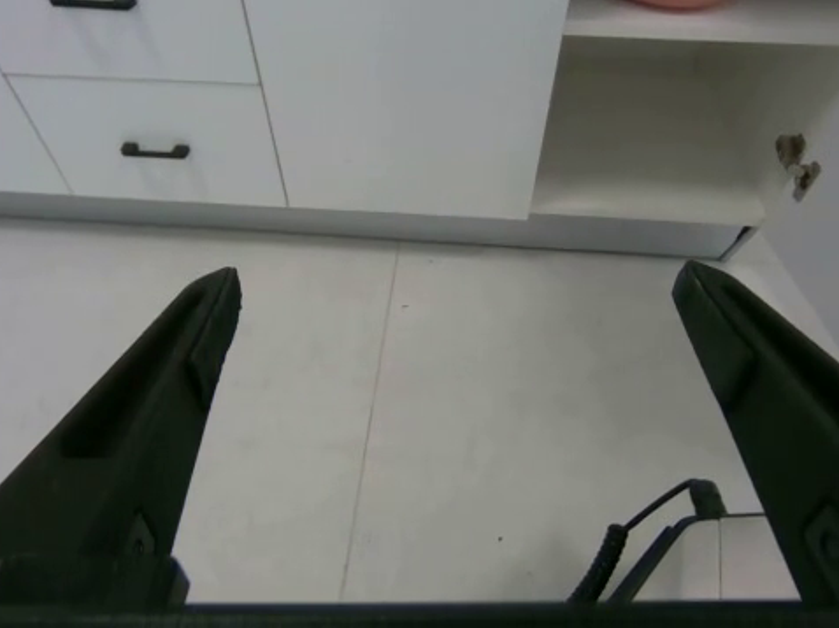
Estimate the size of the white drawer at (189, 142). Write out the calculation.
Physical size ≈ 34.4 cm
Edges: (42, 137), (272, 146)
Size in pixels = sqrt((272 - 42)^2 + (146 - 137)^2) = 230 px
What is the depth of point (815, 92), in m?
0.74
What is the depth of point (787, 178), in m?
0.80
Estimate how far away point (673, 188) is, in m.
0.87
